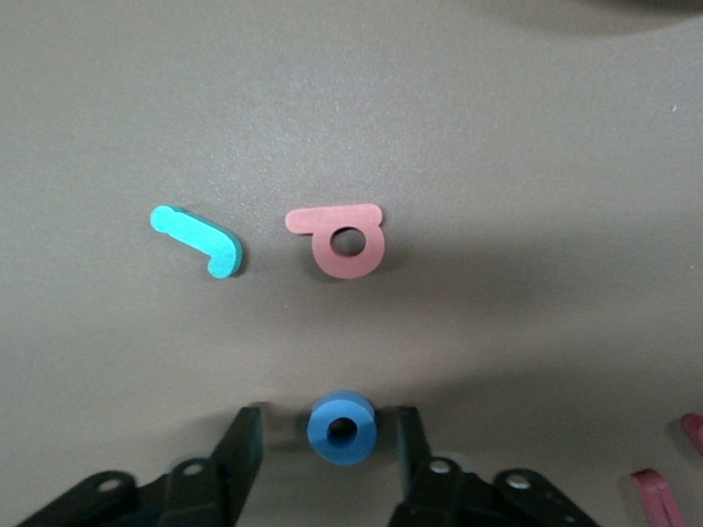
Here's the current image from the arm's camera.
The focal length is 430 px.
sensor-to-pixel column 254, row 221 distance	15.0 centimetres
pixel column 647, row 374 depth value	15.2 centimetres
pixel column 146, row 93 observed depth	14.6 centimetres
distance between pixel column 254, row 221 and pixel column 112, row 376	8.0 centimetres
depth of pixel column 304, row 335	15.5 centimetres
